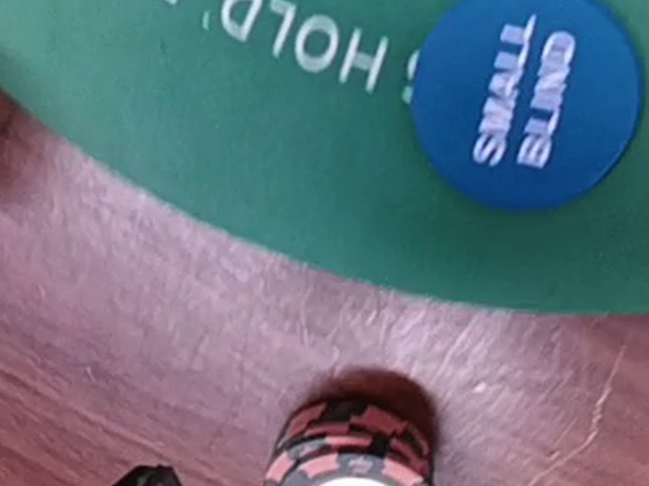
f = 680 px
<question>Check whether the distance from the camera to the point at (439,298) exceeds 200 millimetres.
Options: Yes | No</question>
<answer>No</answer>
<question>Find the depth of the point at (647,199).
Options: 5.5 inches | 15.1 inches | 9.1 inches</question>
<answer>5.5 inches</answer>
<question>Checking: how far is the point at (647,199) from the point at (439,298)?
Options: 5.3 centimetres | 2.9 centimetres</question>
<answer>5.3 centimetres</answer>
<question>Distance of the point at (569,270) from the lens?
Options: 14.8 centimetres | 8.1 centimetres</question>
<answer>14.8 centimetres</answer>
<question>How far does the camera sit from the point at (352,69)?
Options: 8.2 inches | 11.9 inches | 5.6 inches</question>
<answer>5.6 inches</answer>
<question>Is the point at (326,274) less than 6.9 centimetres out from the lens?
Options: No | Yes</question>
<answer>No</answer>
